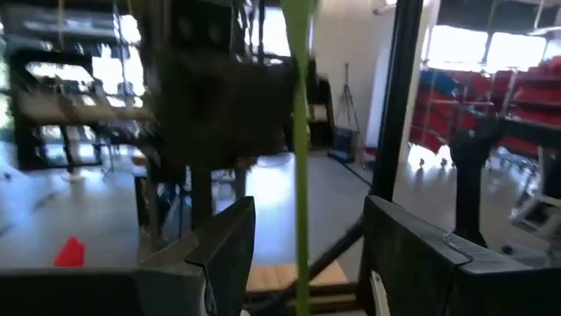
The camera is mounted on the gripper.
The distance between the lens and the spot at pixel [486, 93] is 4440 millimetres.
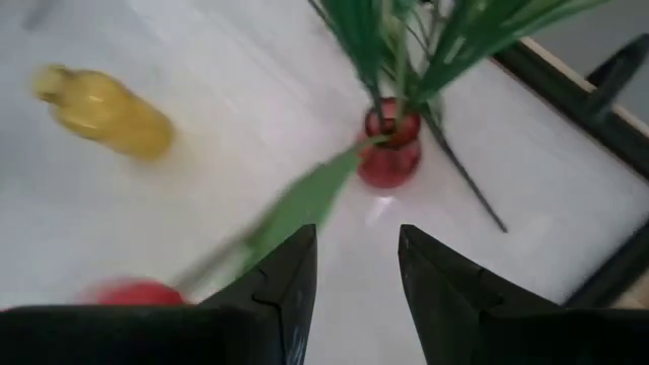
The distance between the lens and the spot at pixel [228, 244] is 348 millimetres.
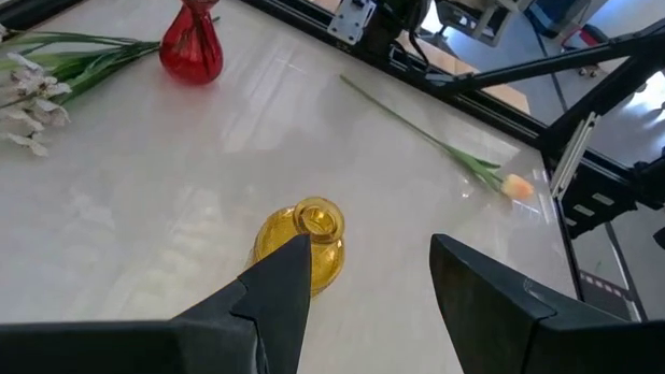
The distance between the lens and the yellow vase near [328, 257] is 233 millimetres.
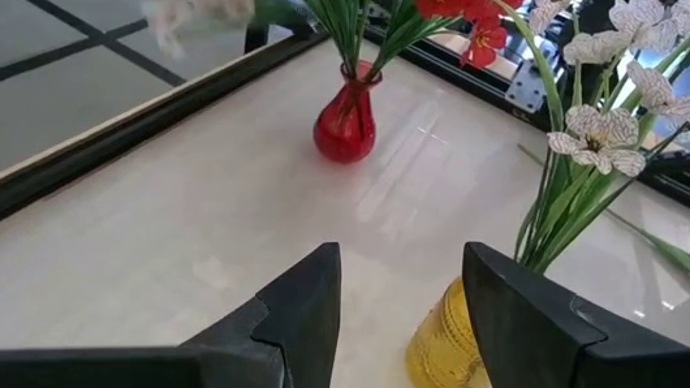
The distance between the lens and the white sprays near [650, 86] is 162 millimetres.
